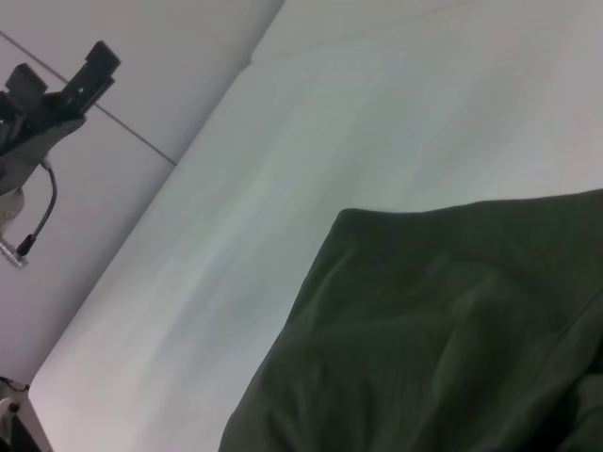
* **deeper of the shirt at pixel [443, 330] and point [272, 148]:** point [272, 148]
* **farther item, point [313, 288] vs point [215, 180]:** point [215, 180]
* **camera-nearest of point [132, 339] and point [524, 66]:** point [524, 66]
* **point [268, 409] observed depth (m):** 0.390
